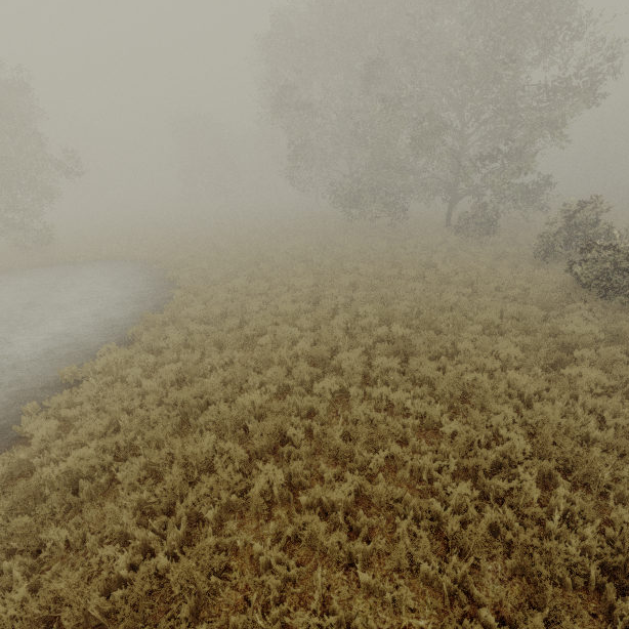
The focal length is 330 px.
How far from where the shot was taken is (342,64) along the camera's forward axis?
80.3 ft

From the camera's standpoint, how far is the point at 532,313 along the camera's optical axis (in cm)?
970

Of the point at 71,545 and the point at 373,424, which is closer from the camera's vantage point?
the point at 71,545

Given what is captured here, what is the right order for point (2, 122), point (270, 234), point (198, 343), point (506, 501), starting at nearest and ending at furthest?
point (506, 501)
point (198, 343)
point (2, 122)
point (270, 234)

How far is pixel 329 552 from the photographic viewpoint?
4272mm

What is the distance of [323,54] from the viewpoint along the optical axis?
23357 mm

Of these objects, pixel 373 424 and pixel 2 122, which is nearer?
pixel 373 424

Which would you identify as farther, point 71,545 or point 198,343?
point 198,343

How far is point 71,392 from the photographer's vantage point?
8.27 m

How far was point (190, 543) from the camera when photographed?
4679 mm

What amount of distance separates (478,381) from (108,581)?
6.72 m

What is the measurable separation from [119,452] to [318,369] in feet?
14.6

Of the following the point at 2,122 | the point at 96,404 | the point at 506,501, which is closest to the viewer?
the point at 506,501

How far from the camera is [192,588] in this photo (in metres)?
3.90

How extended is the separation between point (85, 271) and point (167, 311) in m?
11.6

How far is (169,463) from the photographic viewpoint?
221 inches

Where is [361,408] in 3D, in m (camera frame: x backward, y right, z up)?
(-6.37, 0.92, -1.83)

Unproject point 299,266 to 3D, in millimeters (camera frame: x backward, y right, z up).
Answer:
(-16429, -721, 2378)

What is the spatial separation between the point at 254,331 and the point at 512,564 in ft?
26.3

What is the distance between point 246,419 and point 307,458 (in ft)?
4.85

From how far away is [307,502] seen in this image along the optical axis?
5.00m

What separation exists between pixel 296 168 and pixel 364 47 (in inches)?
355
